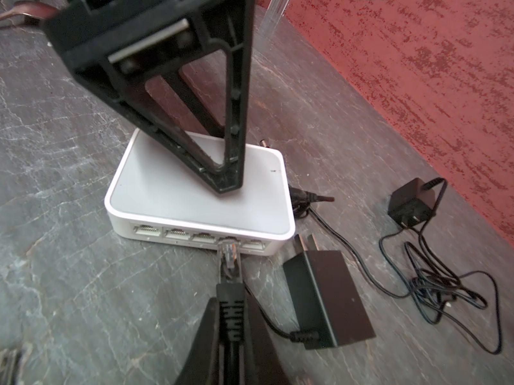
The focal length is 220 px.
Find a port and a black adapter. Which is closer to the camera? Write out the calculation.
Port: at (174, 234), depth ≈ 11.9 cm
Black adapter: at (412, 199), depth ≈ 23.1 cm
Depths: 11.9 < 23.1
Closer: port
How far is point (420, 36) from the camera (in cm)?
41.8
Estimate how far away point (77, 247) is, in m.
0.112
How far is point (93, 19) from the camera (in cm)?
6.4
